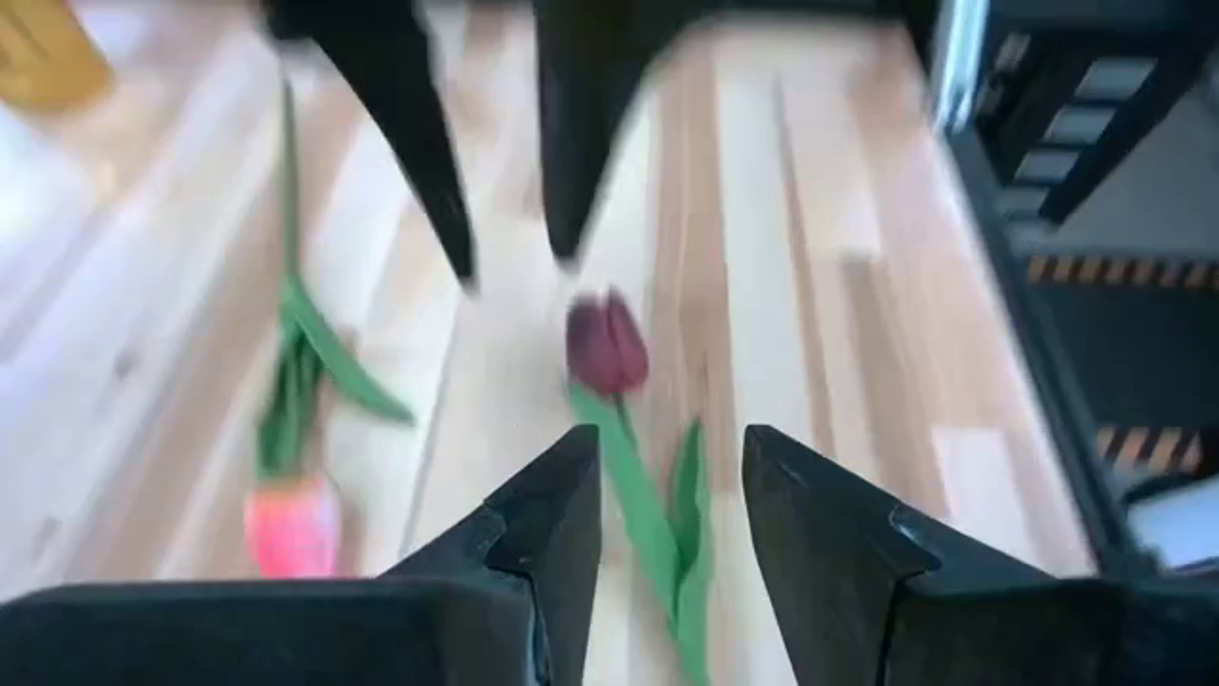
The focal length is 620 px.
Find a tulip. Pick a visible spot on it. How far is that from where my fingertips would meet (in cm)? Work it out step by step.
Where the fingertips would meet: at (673, 457), depth ≈ 11.0 cm
Tulip: at (608, 343), depth ≈ 25.3 cm
Forward = object depth − fingertip depth = 25.3 − 11.0 = 14.3 cm
Right of the fingertips ≈ -1.3 cm
Down from the fingertips ≈ -2.1 cm
Straight-line distance = √(forward² + right² + down²) = √(14.3² + (-1.3)² + (-2.1)²) = 14.5 cm
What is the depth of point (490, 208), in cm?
34.2
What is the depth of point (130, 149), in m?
0.360
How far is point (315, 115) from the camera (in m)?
0.382
